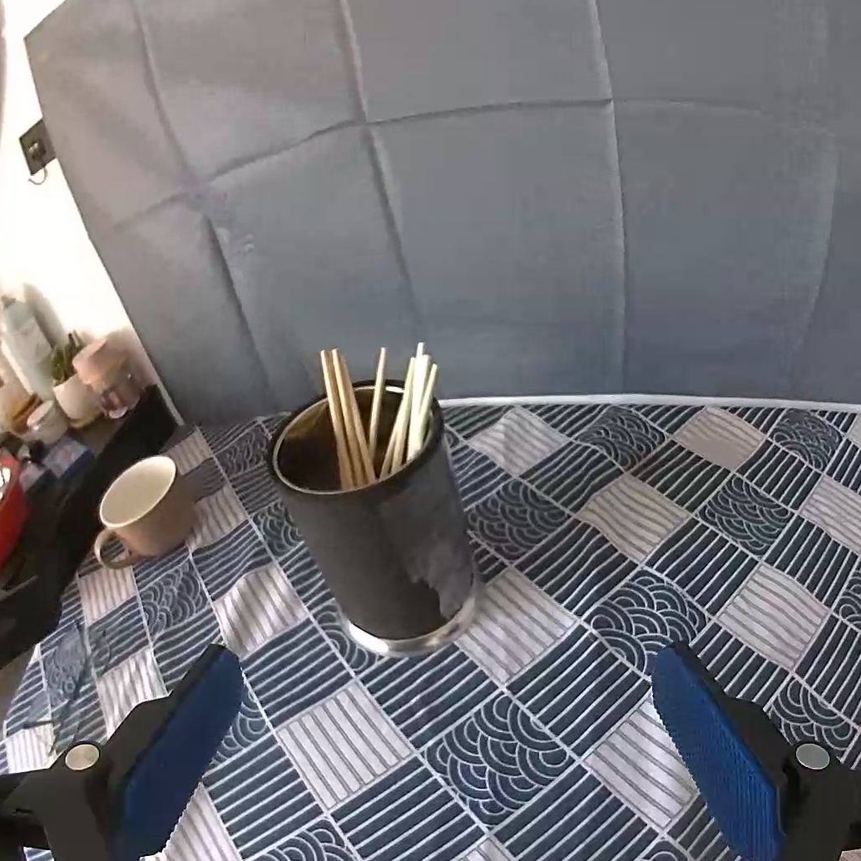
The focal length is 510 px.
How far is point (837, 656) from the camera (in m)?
0.286
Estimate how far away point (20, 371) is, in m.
0.564
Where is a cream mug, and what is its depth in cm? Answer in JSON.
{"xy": [157, 520], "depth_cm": 44.7}
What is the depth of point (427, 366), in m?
0.292
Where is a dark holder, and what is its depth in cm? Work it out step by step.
Pixel: (388, 546)
Edge pixels: (304, 539), (461, 504)
Size in pixels = √((461 − 304)² + (539 − 504)²) = 161 px
Actual size ≈ 9.8 cm
Depth = focal length × actual size ÷ size in pixels = 510 × 9.8 ÷ 161 = 31.0 cm
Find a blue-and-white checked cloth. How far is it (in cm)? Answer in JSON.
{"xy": [472, 836], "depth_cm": 26.8}
